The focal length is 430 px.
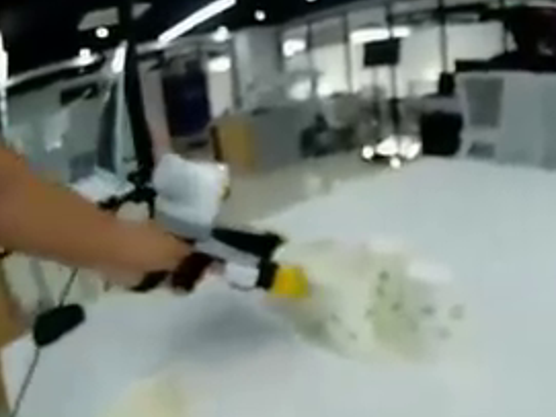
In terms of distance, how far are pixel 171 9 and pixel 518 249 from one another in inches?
243.15

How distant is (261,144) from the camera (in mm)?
5424

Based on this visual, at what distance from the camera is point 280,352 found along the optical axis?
1.420 ft

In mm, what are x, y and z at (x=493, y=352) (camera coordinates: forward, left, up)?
(347, -195, -132)

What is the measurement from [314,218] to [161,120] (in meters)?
5.842

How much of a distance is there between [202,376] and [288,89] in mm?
5898

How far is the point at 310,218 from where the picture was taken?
0.845 meters

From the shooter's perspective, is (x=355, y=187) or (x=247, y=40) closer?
(x=355, y=187)

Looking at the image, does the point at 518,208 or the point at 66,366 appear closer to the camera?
the point at 66,366

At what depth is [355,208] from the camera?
865mm

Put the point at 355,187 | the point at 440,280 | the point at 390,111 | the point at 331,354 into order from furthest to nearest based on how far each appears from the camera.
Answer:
the point at 390,111, the point at 355,187, the point at 331,354, the point at 440,280

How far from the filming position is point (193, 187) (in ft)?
1.345

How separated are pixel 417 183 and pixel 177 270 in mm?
695

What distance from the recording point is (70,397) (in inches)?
16.74

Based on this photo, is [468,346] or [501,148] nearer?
[468,346]

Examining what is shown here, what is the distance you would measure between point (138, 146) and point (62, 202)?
0.498 metres

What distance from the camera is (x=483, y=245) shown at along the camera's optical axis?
0.577 m

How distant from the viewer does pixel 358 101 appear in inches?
228.31

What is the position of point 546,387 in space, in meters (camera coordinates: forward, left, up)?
(0.283, -0.216, -0.146)

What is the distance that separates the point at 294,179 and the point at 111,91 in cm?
420.7

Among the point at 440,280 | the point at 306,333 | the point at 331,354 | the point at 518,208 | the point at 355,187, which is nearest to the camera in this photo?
the point at 440,280

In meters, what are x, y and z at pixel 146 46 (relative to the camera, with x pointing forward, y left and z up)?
(6.014, 2.088, 2.412)

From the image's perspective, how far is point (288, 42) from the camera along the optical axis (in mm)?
5927
